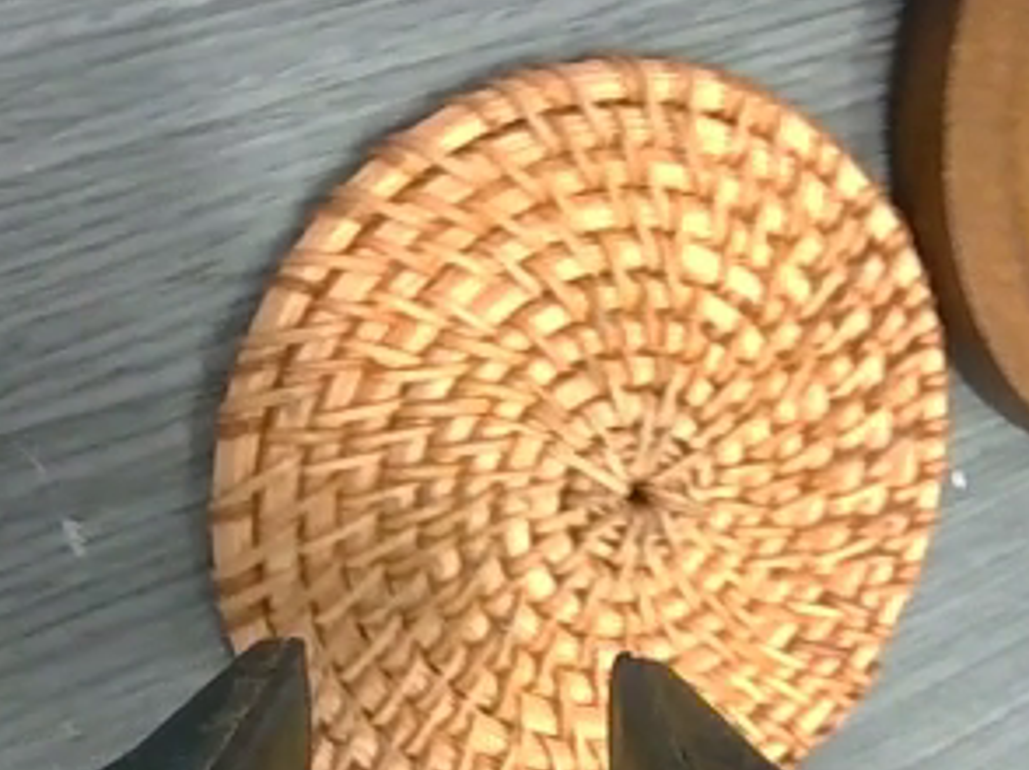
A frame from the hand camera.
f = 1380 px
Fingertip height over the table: 2.7 cm.
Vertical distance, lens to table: 15.6 cm.
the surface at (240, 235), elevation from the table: 0.0 cm.
